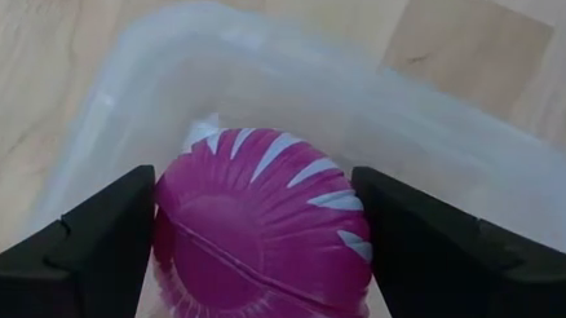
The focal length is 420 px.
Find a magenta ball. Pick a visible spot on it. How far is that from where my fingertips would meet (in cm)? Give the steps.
Where the fingertips would meet: at (260, 189), depth: about 11.0 cm
Magenta ball: at (262, 235), depth: about 8.5 cm
Forward = object depth - fingertip depth = 8.5 - 11.0 = -2.5 cm
Right of the fingertips: about -0.2 cm
Down from the fingertips: about 0.5 cm
Distance = sqrt(forward^2 + right^2 + down^2) = sqrt((-2.5)^2 + (-0.2)^2 + 0.5^2) = 2.6 cm
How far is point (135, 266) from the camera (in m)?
0.085
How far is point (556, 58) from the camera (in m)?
0.137
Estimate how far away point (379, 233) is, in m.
0.090
